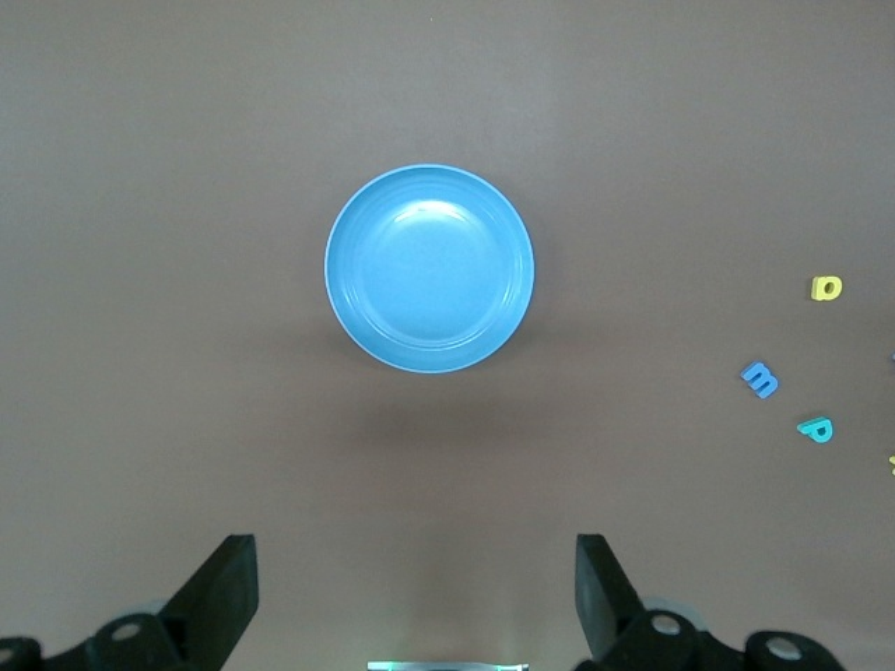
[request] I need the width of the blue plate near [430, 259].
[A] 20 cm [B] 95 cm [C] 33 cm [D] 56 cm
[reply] A
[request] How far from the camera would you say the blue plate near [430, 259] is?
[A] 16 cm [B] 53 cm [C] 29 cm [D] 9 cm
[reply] B
